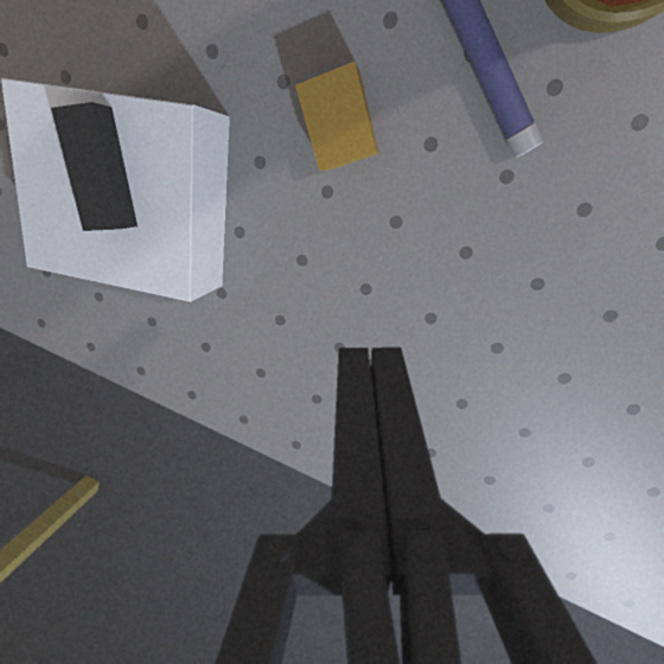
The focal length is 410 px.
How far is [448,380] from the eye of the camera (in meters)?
0.32

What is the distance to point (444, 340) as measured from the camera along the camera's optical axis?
30.9 centimetres

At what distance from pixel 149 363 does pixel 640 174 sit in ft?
1.30

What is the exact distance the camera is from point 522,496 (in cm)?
34.0

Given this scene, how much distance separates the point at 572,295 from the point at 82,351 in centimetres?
41.8

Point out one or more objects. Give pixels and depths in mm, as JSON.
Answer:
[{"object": "block", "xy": [338, 117], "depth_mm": 251}, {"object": "box", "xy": [160, 187], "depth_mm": 262}, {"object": "marker", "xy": [493, 74], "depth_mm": 232}]

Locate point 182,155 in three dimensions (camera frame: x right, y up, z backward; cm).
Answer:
(-9.3, 10.9, -25.2)

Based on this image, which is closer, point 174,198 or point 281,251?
point 174,198

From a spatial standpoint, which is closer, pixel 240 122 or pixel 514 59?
pixel 514 59

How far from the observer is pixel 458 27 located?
0.23m

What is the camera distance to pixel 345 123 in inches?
9.88

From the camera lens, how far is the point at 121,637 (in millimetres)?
1781

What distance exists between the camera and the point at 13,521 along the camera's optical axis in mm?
1659

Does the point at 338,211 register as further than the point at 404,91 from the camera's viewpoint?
Yes

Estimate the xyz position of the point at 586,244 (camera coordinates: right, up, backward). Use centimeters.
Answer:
(16.7, 5.7, -26.7)

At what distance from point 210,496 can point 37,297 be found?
3.844ft

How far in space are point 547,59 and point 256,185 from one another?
19.8 cm

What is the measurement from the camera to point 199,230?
0.28 meters
